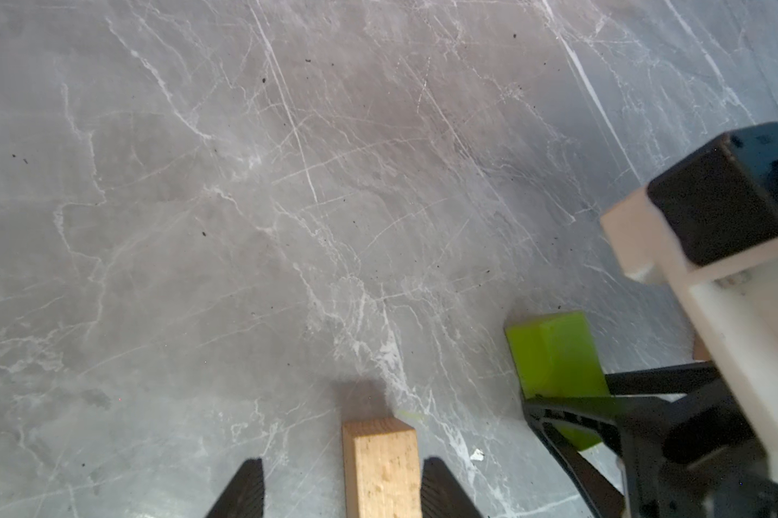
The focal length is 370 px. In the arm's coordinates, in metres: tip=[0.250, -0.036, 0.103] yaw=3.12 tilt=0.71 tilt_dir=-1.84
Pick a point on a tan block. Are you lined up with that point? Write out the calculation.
Tan block: pixel (380, 444)
Where the gripper would land if lowered vertically: (300, 423)
Gap right in the image ≈ 0.032 m
Gap up in the image ≈ -0.005 m
Image right, in the arm's axes = (cos(yaw), sin(yaw)) = (cos(3.12), sin(3.12)) = (-1.000, 0.022)
Image up, in the arm's axes = (-sin(yaw), cos(yaw)) = (-0.022, -1.000)
Move = gap right × image right + gap up × image up = 0.032 × (-1.000, 0.022) + (-0.005) × (-0.022, -1.000) = (-0.032, 0.006) m
Target = tip + move = (0.250, -0.036) + (-0.032, 0.006) = (0.218, -0.030) m
Distance to move = √((-0.032)² + 0.006²) = 0.033 m
Lined up (within 0.02 m)? 0.033 ≥ 0.02, so no
